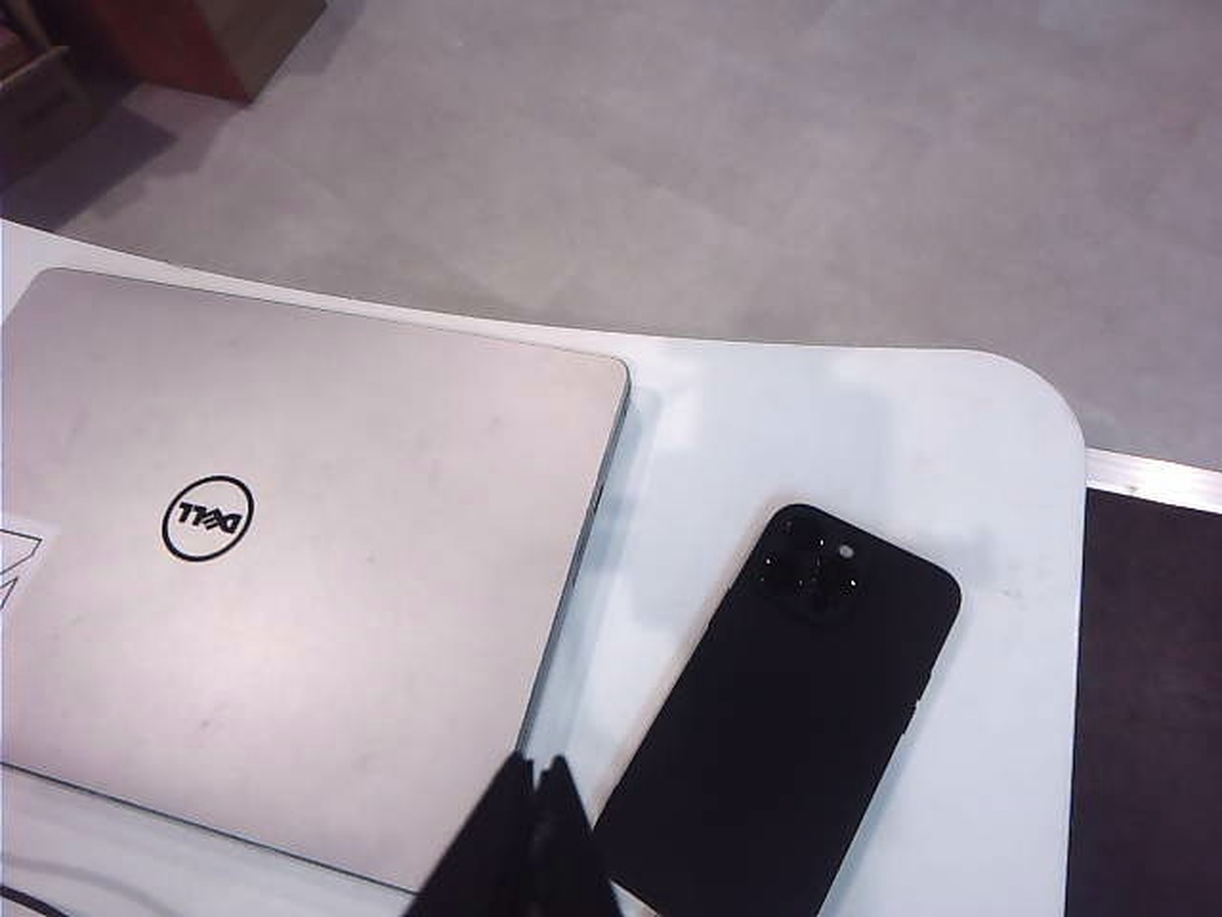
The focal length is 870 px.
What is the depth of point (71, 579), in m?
0.372
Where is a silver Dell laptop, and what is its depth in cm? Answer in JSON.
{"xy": [294, 526], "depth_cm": 37.3}
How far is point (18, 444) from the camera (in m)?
0.408
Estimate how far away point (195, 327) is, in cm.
42.9
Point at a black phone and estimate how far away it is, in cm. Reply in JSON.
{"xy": [732, 816], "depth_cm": 31.1}
